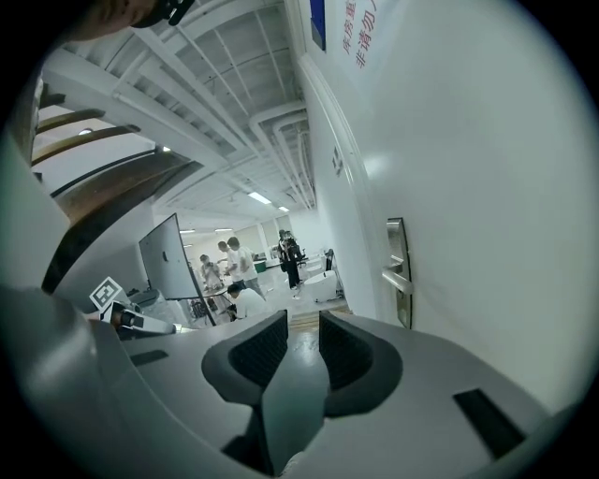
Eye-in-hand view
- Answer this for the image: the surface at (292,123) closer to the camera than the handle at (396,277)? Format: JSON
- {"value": false}
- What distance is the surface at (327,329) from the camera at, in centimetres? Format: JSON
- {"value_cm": 8.9}
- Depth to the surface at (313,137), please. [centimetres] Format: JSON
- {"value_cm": 118.9}
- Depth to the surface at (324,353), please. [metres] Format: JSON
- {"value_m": 0.088}
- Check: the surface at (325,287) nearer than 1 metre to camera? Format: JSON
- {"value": false}
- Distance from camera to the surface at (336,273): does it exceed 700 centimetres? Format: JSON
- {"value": false}
